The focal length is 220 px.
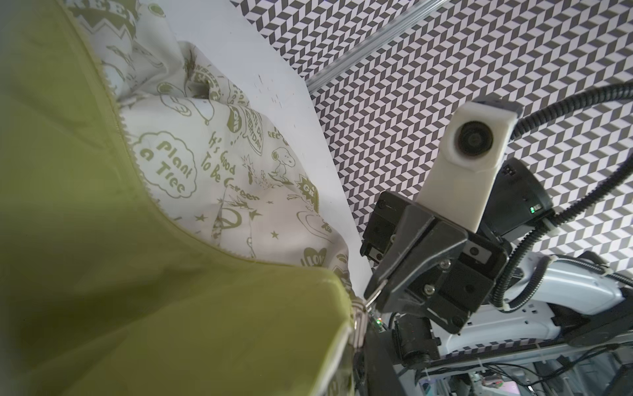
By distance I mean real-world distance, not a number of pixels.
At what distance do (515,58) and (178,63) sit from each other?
80.8 cm

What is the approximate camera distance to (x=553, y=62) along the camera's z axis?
1.947 ft

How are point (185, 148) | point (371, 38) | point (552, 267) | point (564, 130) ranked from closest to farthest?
point (185, 148) < point (552, 267) < point (564, 130) < point (371, 38)

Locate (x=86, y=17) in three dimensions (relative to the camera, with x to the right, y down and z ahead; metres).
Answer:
(-0.165, -0.120, 0.146)

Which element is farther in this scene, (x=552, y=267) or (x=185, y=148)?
(x=552, y=267)

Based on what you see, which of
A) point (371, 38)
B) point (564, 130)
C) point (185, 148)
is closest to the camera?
point (185, 148)

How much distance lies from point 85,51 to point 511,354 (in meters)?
0.776

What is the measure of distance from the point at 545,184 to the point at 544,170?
3.9 centimetres

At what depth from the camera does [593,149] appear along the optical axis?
583mm

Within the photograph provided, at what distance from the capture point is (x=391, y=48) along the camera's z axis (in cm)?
71.3

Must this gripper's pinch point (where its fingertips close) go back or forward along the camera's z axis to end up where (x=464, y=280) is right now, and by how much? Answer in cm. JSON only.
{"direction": "forward", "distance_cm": 6.3}

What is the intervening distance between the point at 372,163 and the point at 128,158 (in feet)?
2.253

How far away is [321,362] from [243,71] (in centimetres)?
49.4

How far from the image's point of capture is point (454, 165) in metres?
0.151

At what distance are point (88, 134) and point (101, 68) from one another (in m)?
0.047

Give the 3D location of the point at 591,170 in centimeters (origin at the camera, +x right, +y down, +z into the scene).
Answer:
(67.0, -11.7, 58.7)

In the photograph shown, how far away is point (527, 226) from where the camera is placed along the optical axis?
0.689 ft

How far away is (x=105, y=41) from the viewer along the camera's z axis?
15.1 centimetres

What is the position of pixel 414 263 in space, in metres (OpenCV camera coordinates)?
(0.043, 0.026, 0.126)

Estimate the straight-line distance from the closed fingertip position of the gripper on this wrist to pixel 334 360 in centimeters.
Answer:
3.3

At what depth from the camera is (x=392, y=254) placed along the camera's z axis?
0.413ft

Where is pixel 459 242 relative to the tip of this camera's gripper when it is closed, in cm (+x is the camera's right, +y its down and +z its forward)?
(7.7, -3.5, 4.6)

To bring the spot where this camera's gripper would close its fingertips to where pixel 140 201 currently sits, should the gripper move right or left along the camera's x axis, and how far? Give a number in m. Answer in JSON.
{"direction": "left", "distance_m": 0.128}

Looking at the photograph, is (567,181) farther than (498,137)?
Yes

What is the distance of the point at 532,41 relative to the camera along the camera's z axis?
604mm

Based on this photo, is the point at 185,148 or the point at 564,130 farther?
the point at 564,130

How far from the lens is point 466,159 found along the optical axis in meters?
0.139
